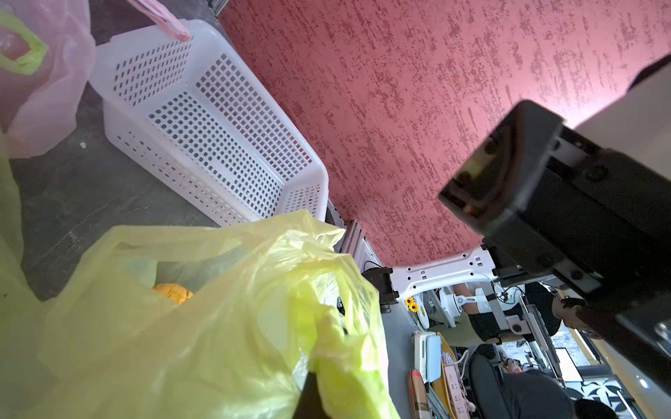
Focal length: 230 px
Q: please estimate depth for point (416, 153)
Measure in millimeters. Just the number.
A: 695
Q: How far does point (531, 154) lie from the point of view of this shot? Measure in millimeters. Just the number.
A: 97
Q: camera to point (231, 118) distance pls
Measure in millimeters. Just the number.
A: 474
Q: Given point (562, 68) and point (127, 141), return the one closer to the camera.
A: point (127, 141)
Q: i need the depth for point (386, 31)
Measure in millimeters. Just the number.
A: 590
Q: Could you estimate how far point (536, 166) is from the camera? Measure in millimeters. Just the number.
A: 93
